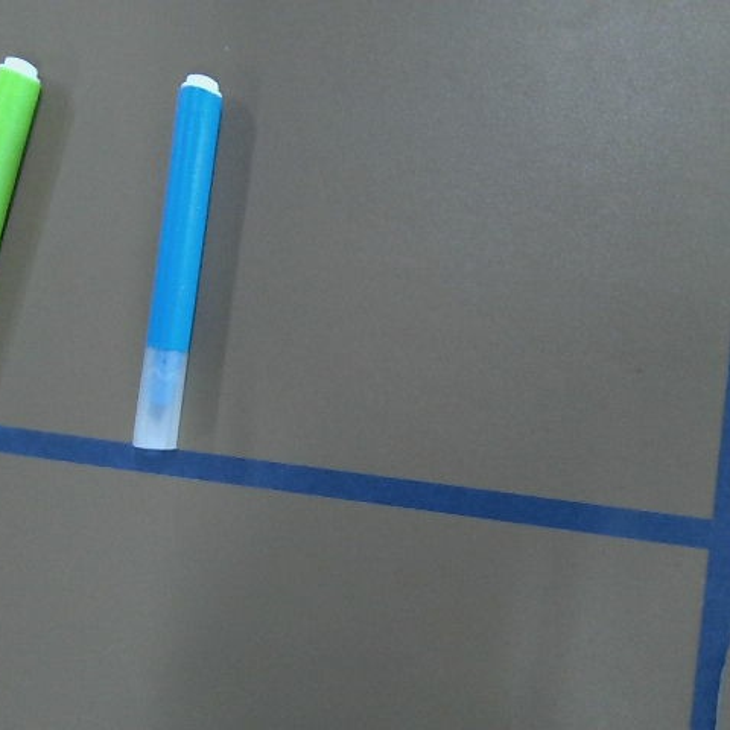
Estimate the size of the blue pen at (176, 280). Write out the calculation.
True size ≈ 13.3 cm
Edge pixels: (154, 447), (203, 77)
Size in pixels = √((203 - 154)² + (447 - 77)²) = 373 px
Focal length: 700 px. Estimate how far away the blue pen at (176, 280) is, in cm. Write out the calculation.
Distance from the camera = focal length × true size / size in pixels = 700 × 13.3 / 373 = 25.0 cm
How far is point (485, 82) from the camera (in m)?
0.249
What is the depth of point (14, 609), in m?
0.261
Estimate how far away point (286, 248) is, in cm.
25.5
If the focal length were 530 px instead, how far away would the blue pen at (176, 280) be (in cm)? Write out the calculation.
Distance from the camera = focal length × true size / size in pixels = 530 × 13.3 / 373 = 18.9 cm
